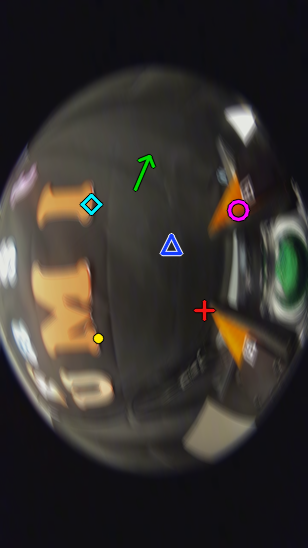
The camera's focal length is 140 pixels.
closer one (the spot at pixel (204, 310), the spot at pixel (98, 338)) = The spot at pixel (98, 338)
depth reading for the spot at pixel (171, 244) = 68.7 cm
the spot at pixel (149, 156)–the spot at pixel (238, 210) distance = 74.8 cm
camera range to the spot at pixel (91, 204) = 46.2 cm
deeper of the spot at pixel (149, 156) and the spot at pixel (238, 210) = The spot at pixel (149, 156)
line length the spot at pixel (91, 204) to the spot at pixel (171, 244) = 47.0 cm
